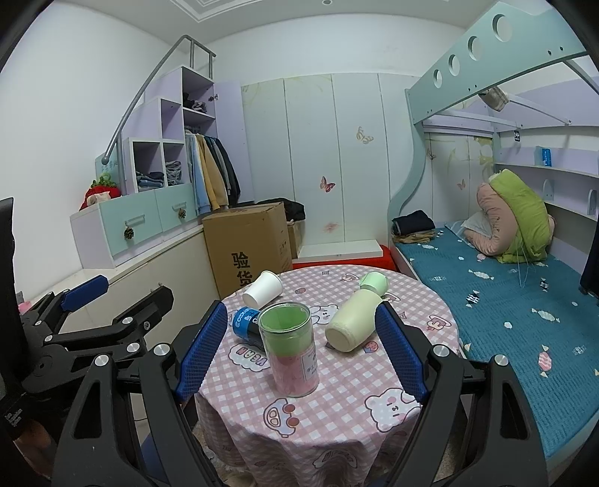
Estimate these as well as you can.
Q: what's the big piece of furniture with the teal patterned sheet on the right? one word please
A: bed
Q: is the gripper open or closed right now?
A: it's open
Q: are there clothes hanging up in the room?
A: yes, there are
Q: Can you see whether the pale green bottle at pixel 358,315 or the spot at 260,53 is farther from the camera?
A: The spot at 260,53
Q: Determine the distance from the spot at 116,310 to the pale green bottle at pixel 358,315. Answer in m.
A: 0.851m
